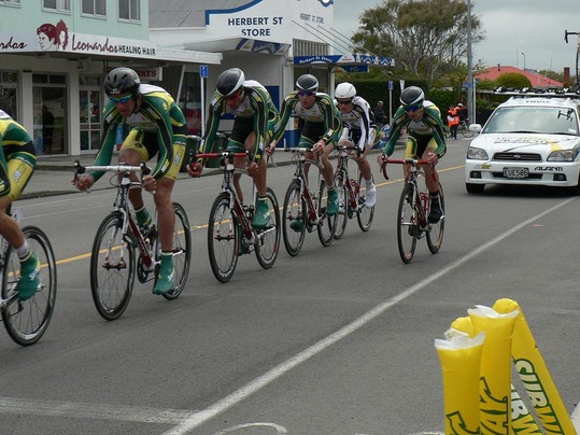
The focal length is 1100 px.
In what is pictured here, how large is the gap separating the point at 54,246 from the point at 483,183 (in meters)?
9.36

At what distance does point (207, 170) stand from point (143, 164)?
21419mm

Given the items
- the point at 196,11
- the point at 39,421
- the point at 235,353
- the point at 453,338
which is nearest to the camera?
the point at 453,338

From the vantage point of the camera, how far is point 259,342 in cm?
766

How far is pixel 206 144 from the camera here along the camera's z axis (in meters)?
10.3

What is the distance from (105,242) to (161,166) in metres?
0.77

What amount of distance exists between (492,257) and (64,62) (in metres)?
27.0

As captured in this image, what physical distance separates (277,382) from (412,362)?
997 mm

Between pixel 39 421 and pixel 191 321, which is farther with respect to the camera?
pixel 191 321

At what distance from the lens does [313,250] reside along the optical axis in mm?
12624

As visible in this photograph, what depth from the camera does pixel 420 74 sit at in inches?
3084

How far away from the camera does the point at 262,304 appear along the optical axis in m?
9.18

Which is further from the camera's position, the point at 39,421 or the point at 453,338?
the point at 39,421

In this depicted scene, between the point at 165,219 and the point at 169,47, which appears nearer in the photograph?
the point at 165,219

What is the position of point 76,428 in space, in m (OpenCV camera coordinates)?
(-1.08, 1.07, 5.62)

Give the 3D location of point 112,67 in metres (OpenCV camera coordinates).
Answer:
(-6.11, -5.16, 37.97)

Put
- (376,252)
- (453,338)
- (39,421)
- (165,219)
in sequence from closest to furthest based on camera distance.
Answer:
(453,338) < (39,421) < (165,219) < (376,252)

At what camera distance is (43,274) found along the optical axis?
785cm

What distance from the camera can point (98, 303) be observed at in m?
8.28

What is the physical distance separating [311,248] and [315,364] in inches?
230

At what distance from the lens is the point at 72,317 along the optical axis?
28.3 ft

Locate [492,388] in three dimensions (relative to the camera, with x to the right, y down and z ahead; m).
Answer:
(0.61, 0.51, 3.31)

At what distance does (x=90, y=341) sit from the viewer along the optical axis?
773cm
